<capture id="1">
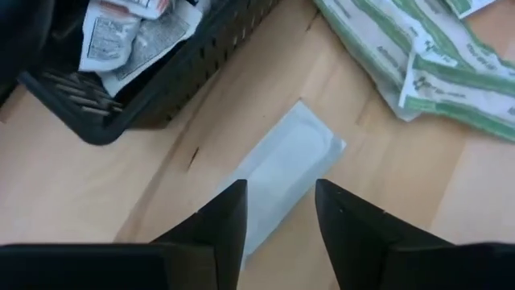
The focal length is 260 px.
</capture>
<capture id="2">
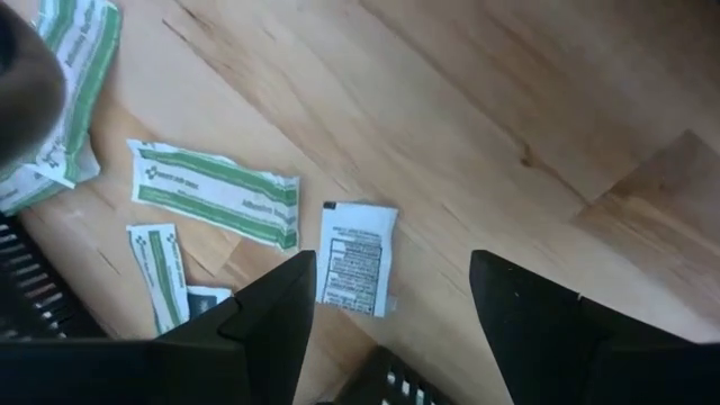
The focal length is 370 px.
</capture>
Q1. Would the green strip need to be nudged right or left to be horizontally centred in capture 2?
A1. right

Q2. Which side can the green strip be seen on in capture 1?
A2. right

